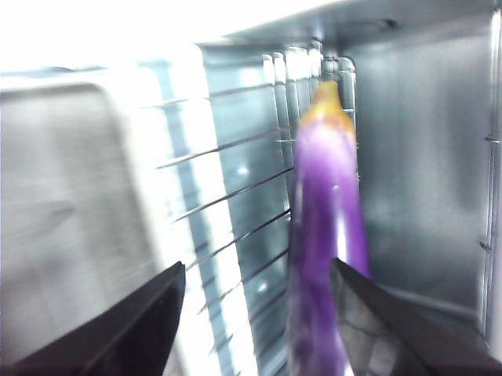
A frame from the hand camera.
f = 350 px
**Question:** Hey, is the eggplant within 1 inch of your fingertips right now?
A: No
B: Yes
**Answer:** A

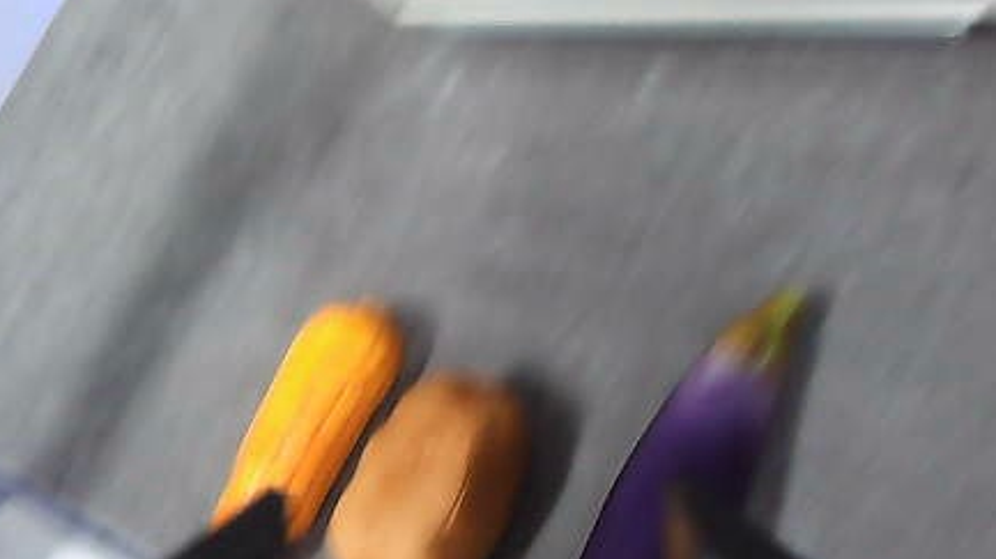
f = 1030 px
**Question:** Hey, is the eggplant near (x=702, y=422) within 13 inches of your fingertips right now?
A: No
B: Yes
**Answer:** B

